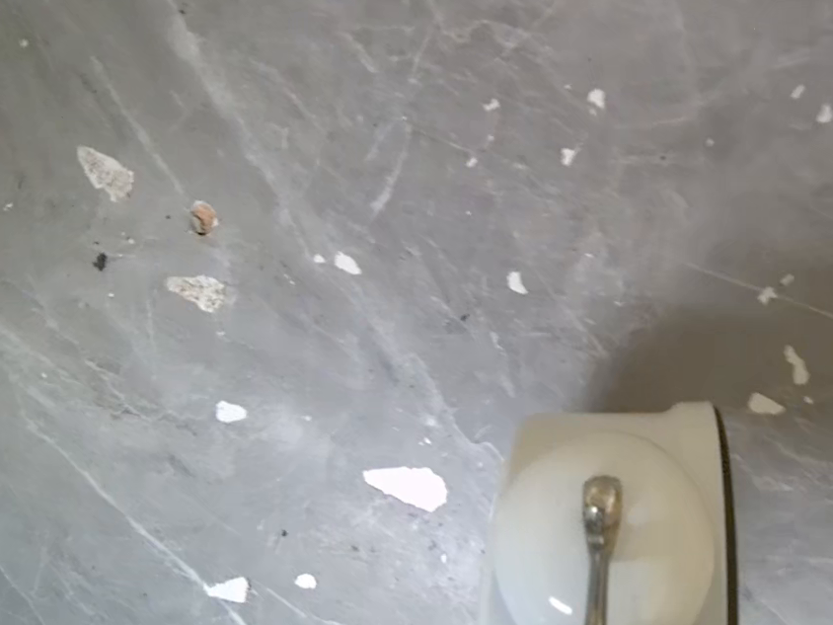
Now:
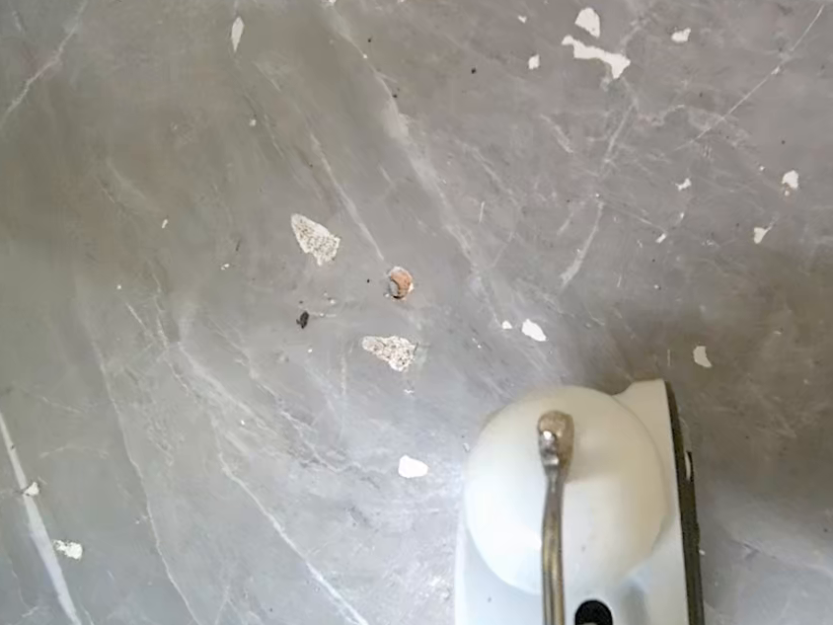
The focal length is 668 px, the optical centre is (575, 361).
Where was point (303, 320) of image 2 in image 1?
[100, 262]
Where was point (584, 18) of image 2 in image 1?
out of view
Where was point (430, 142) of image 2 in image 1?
[226, 64]
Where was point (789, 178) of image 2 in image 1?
[594, 96]
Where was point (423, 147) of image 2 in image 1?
[219, 69]
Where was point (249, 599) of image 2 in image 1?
[69, 560]
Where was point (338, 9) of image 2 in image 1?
out of view
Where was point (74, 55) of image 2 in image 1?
out of view
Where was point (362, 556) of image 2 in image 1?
[186, 506]
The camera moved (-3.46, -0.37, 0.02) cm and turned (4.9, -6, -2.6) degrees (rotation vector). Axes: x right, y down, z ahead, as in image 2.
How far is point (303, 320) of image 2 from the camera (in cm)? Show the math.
In image 1: (100, 262)
Lens distortion: small
Corrected for the turn = (100, 262) rotated by (-4.9, 6, 2.6) degrees = (206, 306)
Shift in x = 206 − 303 = -97 px
Pixels from centre = 206 − 575 = -369 px
Depth = (focal length × move right − pixels from centre × move ahead) ÷ shift = (668 × (-3.46) − (-369) × 0.02) ÷ (-97) = (-2311.28 − (-7.38)) ÷ (-97) = -2303.9 ÷ (-97) = 23.8 cm
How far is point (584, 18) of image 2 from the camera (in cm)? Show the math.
In image 1: out of view, so can't triangulate
Depth ≈ 21.7 cm
